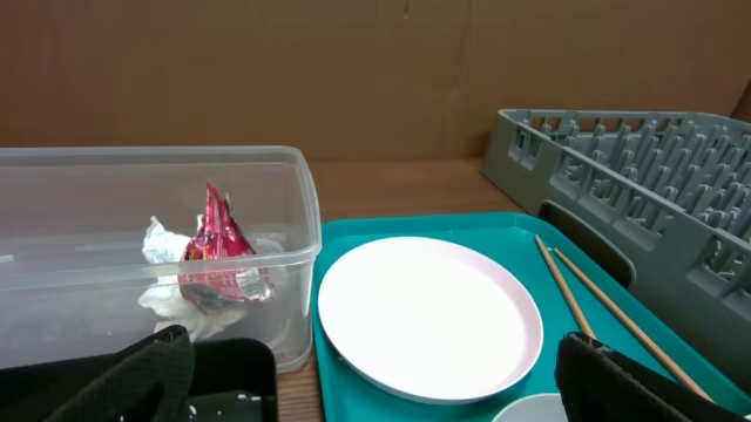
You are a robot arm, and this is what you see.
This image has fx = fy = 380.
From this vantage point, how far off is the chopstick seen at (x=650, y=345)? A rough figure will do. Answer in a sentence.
I'd say 32 cm.
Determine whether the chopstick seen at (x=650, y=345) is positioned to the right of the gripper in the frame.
yes
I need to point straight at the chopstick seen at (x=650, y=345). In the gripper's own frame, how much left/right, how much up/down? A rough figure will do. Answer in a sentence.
The gripper should go 23 cm right and 17 cm down.
